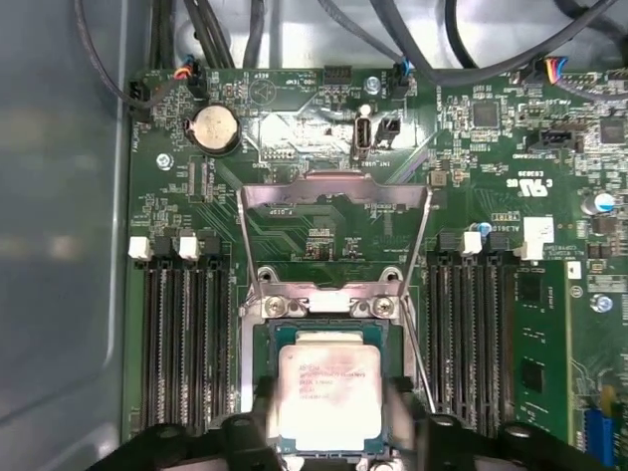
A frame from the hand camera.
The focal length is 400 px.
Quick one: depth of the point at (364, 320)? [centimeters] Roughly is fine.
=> 17
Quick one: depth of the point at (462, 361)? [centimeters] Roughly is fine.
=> 17
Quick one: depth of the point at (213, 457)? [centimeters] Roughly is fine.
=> 9
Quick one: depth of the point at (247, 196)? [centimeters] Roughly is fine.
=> 17
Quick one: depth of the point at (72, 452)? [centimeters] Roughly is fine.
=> 14
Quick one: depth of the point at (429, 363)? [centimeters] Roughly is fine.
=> 17
